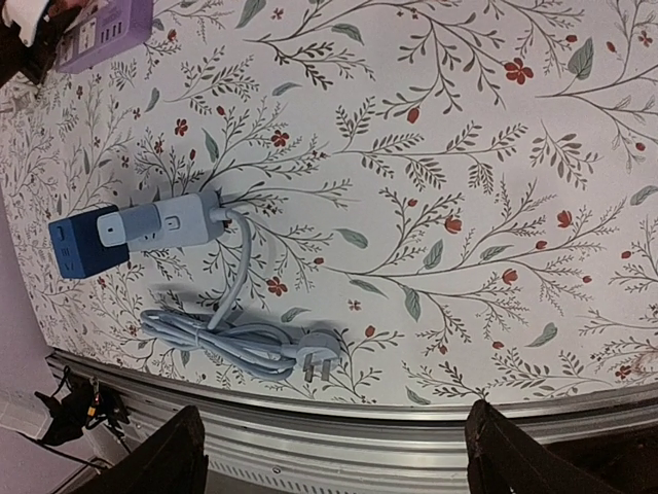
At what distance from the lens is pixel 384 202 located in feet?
0.808

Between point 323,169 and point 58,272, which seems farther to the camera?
point 58,272

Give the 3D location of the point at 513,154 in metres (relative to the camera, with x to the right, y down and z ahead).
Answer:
(0.121, -0.060, 0.206)

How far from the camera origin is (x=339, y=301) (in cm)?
28.0

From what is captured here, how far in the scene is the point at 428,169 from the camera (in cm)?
22.9

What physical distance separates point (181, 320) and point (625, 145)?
1.301ft

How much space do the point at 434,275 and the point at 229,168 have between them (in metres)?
0.185

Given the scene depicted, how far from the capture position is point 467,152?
217 mm

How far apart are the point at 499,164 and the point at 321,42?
15.3cm

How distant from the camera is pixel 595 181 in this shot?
0.619 feet

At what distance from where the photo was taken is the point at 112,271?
15.03 inches

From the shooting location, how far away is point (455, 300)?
0.246m

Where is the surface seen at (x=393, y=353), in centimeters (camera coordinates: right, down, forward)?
(5.2, 8.9, 27.6)

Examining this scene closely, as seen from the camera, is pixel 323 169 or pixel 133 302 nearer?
pixel 323 169

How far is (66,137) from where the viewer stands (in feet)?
1.178

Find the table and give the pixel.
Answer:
[463,154]

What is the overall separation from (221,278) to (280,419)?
6.75 inches

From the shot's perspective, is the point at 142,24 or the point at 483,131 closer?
the point at 483,131
